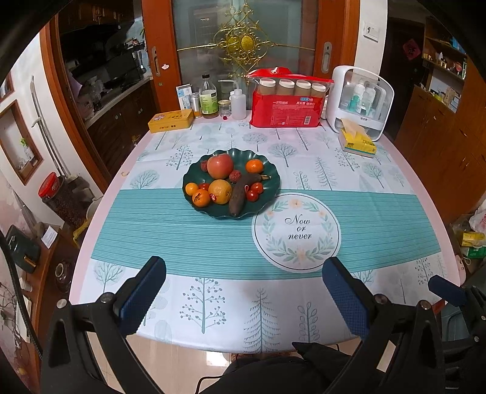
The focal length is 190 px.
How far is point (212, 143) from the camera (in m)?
0.606
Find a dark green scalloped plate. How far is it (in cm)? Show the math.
Pixel: (194, 174)
Edges: (183, 182), (280, 184)
Size in pixels = √((280 - 183)² + (184 - 182)²) = 97 px
Actual size ≈ 24.2 cm
Distance from the camera = focal length · actual size / size in pixels = 190 · 24.2 / 97 = 47.4 cm
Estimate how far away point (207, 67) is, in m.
0.652
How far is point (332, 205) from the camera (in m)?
0.430
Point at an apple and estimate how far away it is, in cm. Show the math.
Pixel: (220, 166)
Edges: (207, 170), (233, 163)
Size in pixels = √((233 - 207)² + (170 - 163)²) = 27 px
Actual size ≈ 6.7 cm
Distance from the camera = focal length · actual size / size in pixels = 190 · 6.7 / 27 = 47.1 cm
